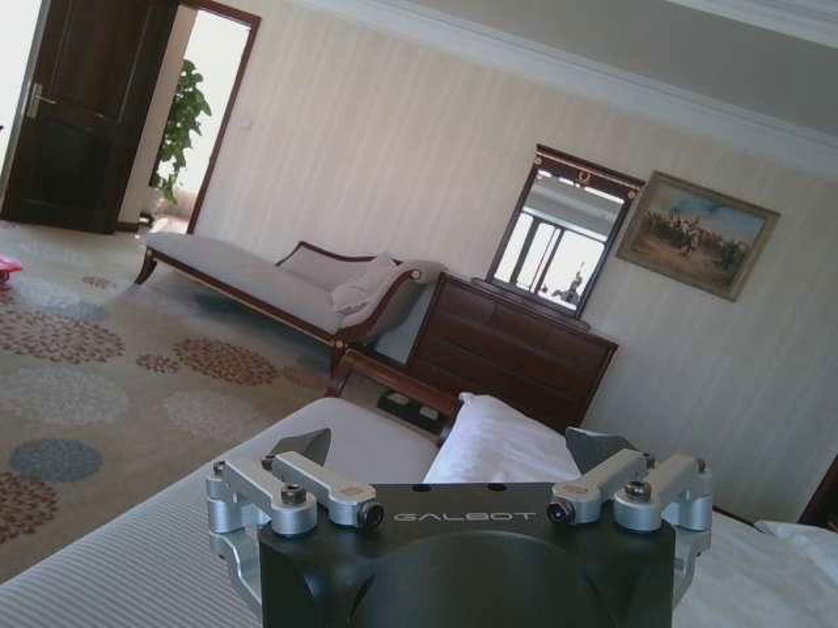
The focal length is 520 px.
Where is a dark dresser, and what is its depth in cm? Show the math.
Pixel: (490, 343)
Edge pixels: (424, 321), (596, 388)
Span in the image = √((596 − 424)² + (388 − 321)²) = 185 px
Physical span ≈ 113.4 cm
Distance = focal length × physical span ÷ span in the image = 520 × 113.4 ÷ 185 = 318.7 cm
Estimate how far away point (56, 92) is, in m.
3.640
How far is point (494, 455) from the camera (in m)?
1.350
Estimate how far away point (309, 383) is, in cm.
298.7
